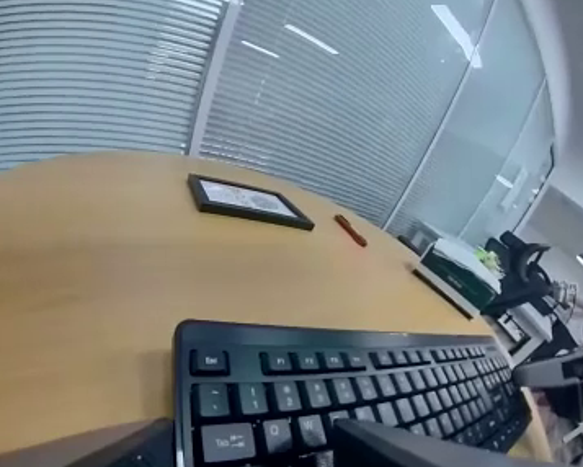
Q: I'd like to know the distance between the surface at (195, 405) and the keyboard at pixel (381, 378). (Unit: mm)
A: Roughly 100 mm.
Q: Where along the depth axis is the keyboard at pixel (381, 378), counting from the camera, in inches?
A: Roughly 4.7 in.
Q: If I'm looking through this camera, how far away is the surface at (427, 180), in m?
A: Roughly 1.383 m.
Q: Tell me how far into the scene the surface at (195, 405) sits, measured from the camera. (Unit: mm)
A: Roughly 83 mm.
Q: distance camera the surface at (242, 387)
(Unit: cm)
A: Roughly 10.1 cm.
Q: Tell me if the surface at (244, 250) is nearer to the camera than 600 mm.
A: Yes.
